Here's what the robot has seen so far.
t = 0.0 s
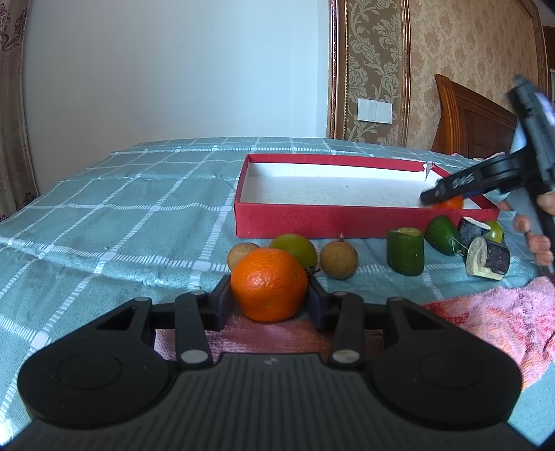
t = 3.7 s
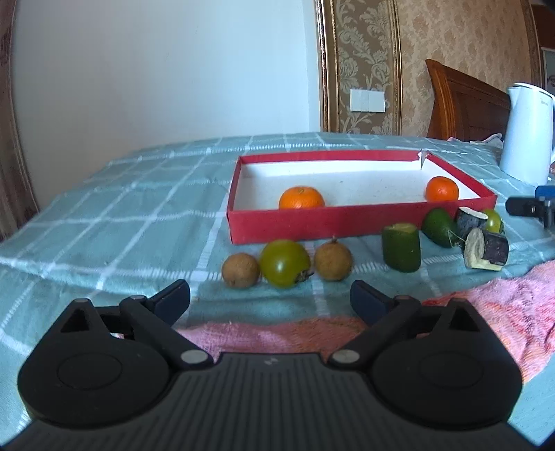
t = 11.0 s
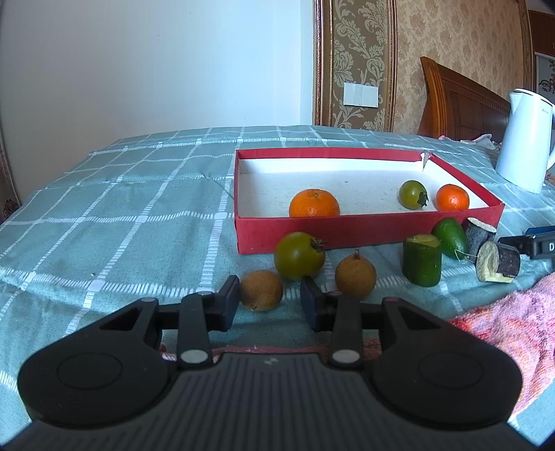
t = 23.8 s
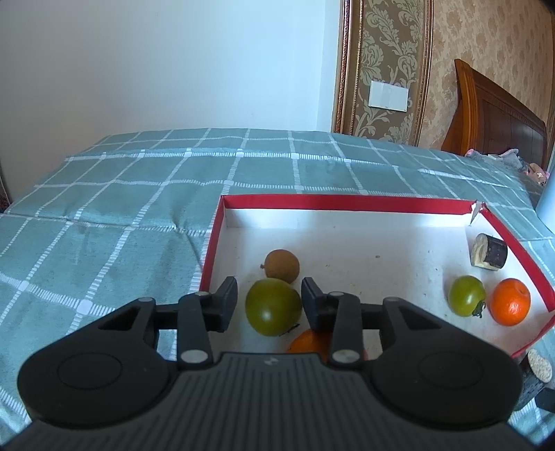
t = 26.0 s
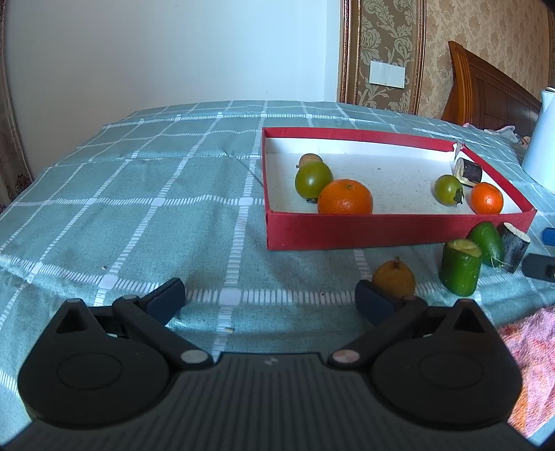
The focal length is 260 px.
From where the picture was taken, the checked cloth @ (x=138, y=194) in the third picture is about 30.8 cm away.
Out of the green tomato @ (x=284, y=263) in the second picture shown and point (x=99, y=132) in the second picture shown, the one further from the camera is point (x=99, y=132) in the second picture shown.
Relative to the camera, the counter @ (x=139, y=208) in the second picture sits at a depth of 31.7 cm.
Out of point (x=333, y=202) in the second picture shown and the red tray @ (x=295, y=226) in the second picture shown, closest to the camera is the red tray @ (x=295, y=226) in the second picture shown.
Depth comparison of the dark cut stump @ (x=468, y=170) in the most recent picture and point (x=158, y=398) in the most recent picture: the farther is the dark cut stump @ (x=468, y=170) in the most recent picture.
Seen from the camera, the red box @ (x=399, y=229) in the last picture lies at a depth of 17.5 cm.
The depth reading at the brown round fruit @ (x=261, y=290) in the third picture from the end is 14.7 cm.
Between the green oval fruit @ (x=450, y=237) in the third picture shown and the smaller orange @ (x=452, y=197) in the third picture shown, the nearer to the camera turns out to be the green oval fruit.
